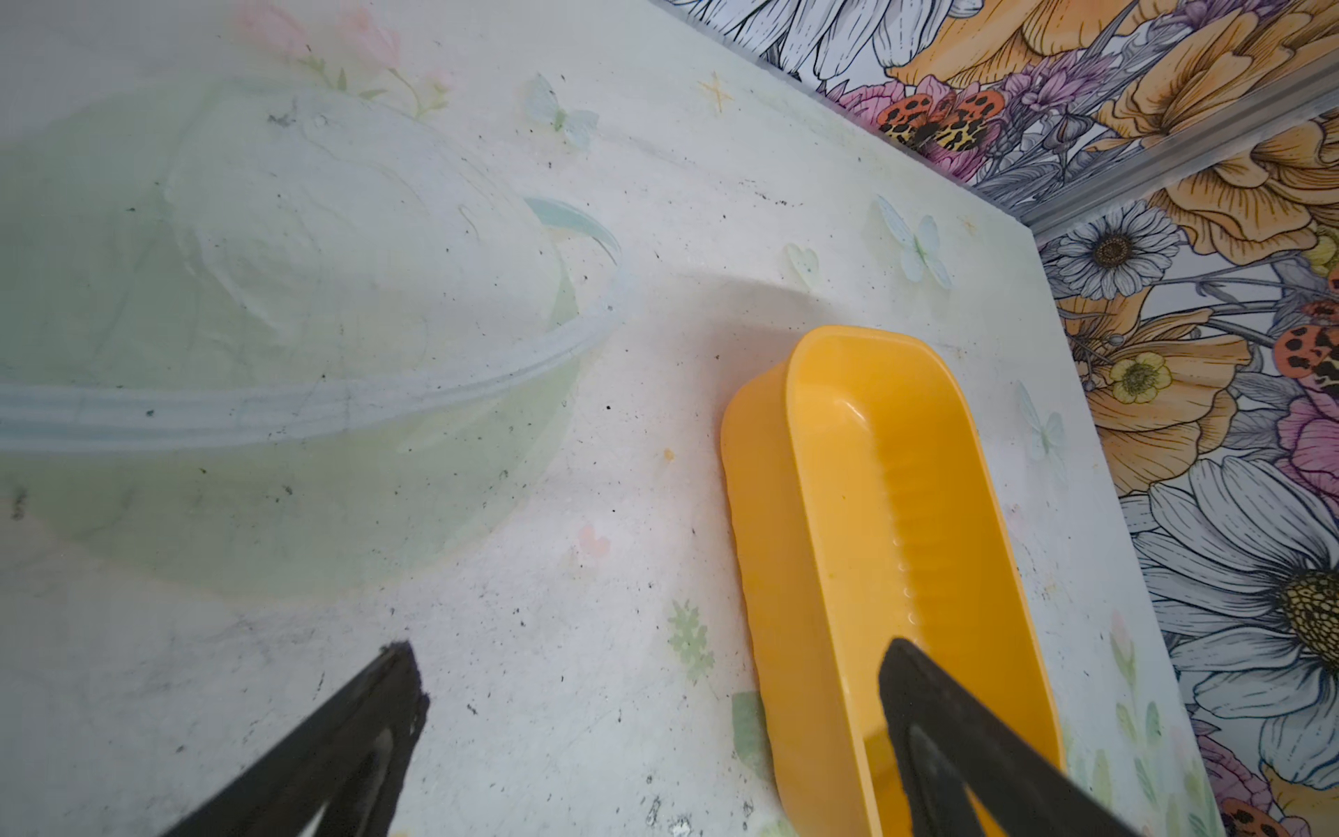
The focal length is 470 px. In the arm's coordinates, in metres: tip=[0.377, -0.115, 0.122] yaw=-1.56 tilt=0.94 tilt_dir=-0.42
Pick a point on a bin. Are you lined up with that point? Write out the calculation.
Bin: at (869, 508)
Going straight down, the gripper lands at: (508, 637)
Error right in the image ≈ 0.235 m
Error up in the image ≈ 0.064 m
Image right, in the arm's axes = (cos(yaw), sin(yaw)) = (cos(-1.56), sin(-1.56)) = (0.011, -1.000)
Image up, in the arm's axes = (-sin(yaw), cos(yaw)) = (1.000, 0.011)
Move = error right · image right + error up · image up = 0.235 · (0.011, -1.000) + 0.064 · (1.000, 0.011) = (0.067, -0.234) m
Target = tip + move = (0.377, -0.115) + (0.067, -0.234) = (0.444, -0.349) m
Length of the move = √(0.067² + (-0.234)²) = 0.243 m
Lined up (within 0.02 m)? 0.243 ≥ 0.02, so no
